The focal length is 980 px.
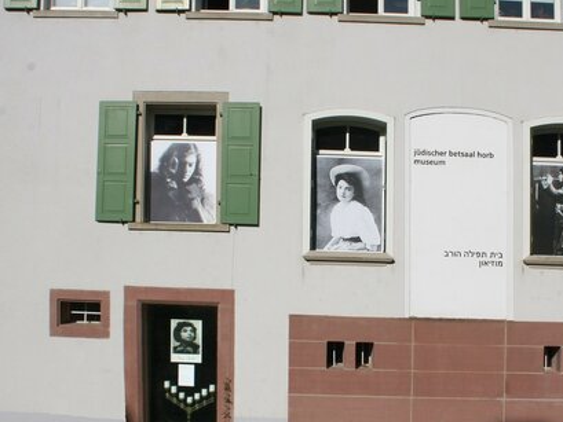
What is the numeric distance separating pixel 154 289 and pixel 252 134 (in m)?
2.33

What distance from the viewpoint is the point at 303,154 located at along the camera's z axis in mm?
12397

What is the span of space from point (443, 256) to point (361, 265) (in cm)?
105

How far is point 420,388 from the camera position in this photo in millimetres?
12209

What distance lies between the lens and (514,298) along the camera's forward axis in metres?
12.4

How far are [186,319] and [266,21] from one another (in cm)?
399

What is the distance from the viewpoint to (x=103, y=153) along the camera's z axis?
40.8 feet

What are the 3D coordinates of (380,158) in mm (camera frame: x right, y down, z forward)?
(1276, -674, 12619)

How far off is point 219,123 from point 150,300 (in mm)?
2431

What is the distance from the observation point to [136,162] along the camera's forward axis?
490 inches

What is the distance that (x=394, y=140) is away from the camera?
12.4 meters

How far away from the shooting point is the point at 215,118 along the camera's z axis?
1275 cm

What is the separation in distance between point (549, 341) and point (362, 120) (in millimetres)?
3641

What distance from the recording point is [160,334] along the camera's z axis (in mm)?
12694

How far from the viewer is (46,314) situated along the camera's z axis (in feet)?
40.9

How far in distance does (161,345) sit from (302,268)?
6.98 feet

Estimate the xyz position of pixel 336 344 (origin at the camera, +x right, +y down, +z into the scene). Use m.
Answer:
(0.69, 1.69, 12.37)

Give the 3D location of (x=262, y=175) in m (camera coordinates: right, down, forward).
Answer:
(-0.25, -0.45, 12.39)
